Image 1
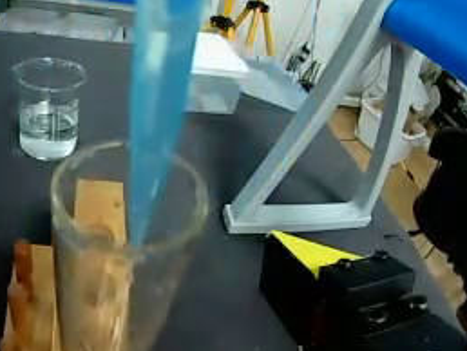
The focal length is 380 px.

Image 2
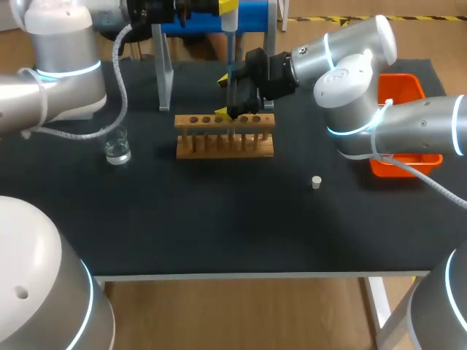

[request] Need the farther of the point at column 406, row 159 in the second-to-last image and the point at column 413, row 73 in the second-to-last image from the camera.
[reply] The point at column 406, row 159 in the second-to-last image
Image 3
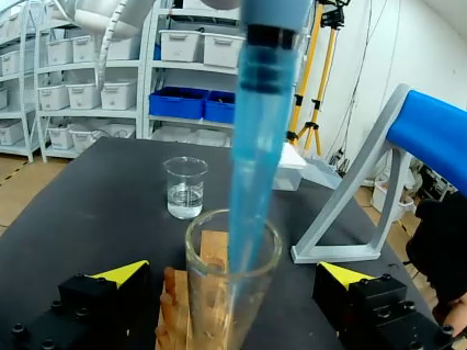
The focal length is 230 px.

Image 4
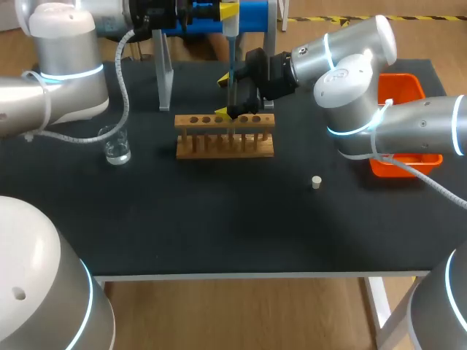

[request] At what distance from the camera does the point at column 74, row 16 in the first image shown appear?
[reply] About 1.769 m
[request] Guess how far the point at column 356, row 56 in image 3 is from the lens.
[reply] About 1.964 m
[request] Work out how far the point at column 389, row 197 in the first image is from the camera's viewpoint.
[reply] About 1.966 m
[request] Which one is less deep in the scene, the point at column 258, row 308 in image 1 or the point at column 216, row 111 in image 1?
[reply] The point at column 258, row 308 in image 1
